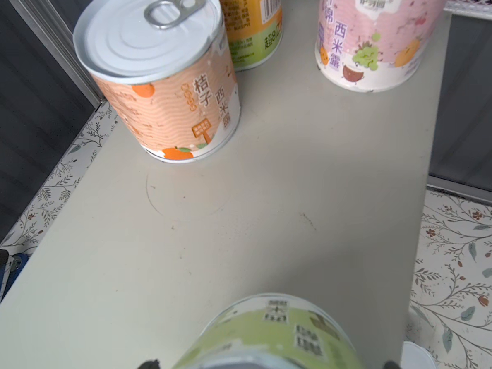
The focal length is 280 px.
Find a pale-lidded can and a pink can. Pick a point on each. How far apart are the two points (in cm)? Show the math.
Pale-lidded can: pixel (150, 31), depth ~ 14.0 cm
Pink can: pixel (379, 14), depth ~ 14.7 cm
Offset across the image ~ 11.9 cm
Depth offset = 14.7 - 14.0 = 0.7 cm
Straight-line distance = sqrt(offset across the image**2 + depth offset**2) = sqrt(11.9**2 + 0.7**2) = 11.9 cm
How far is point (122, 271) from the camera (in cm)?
15.7
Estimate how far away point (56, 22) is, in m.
0.58
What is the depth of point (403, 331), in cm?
13.4
